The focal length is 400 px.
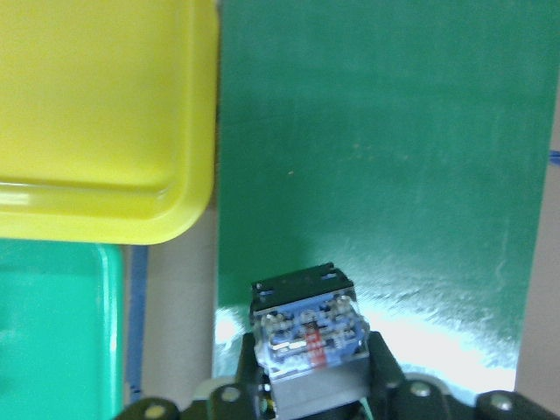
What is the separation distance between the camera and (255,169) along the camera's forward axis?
175mm

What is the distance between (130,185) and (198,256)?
0.190 ft

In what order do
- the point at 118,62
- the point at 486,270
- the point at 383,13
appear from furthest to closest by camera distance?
the point at 118,62, the point at 486,270, the point at 383,13

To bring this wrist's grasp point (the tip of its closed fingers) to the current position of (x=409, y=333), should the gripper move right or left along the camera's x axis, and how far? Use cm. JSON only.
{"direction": "right", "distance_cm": 4.8}

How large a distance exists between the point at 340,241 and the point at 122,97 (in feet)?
0.483

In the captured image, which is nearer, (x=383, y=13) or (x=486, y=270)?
(x=383, y=13)

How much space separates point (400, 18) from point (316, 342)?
0.447ft

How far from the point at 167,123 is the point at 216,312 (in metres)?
0.114

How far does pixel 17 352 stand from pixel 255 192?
188mm

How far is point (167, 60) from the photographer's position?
0.227m

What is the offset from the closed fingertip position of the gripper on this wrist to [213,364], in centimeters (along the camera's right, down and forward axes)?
(-4.4, 1.3, 2.7)

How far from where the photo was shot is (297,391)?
0.127m

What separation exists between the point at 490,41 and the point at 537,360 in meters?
0.225

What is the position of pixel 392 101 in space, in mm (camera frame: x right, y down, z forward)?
(47, -46, 177)

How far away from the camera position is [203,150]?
21.0 centimetres

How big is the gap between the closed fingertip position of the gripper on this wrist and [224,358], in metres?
0.048

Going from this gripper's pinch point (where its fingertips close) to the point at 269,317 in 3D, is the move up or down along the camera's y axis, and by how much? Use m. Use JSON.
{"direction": "up", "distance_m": 0.024}

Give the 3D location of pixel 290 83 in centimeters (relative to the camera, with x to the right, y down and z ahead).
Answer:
(0.2, -5.2, 17.1)

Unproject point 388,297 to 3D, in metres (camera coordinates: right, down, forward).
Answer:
(0.049, 0.042, 0.190)

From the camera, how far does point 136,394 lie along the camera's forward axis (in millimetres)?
257

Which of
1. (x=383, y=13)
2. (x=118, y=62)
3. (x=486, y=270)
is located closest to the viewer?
(x=383, y=13)

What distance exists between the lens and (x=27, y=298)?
9.43 inches

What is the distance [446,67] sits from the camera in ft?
0.579

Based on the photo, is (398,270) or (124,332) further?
(124,332)

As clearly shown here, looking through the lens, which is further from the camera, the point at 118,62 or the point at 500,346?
the point at 118,62

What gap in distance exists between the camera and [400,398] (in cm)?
11.0

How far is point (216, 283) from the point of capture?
18.1 cm
